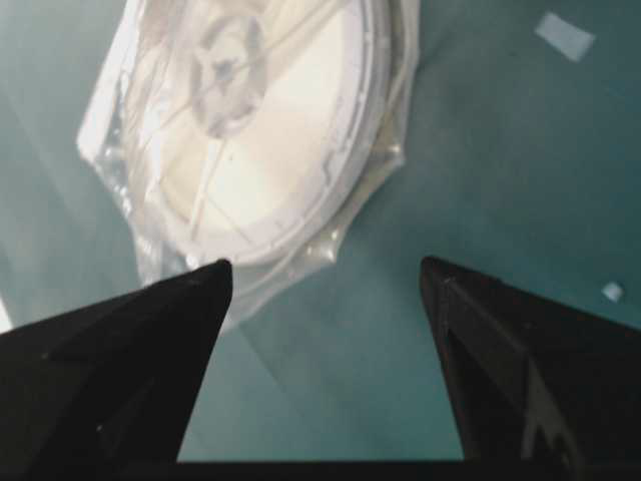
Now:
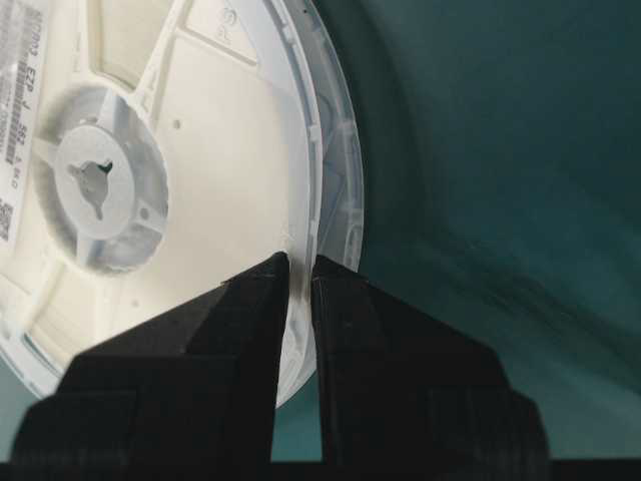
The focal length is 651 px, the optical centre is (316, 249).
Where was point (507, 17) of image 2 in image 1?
out of view
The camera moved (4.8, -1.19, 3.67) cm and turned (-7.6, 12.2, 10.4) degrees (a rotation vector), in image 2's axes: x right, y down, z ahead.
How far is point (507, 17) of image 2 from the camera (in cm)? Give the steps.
Same point in image 1: out of view, so can't triangulate
Depth by eye ≈ 13.6 cm
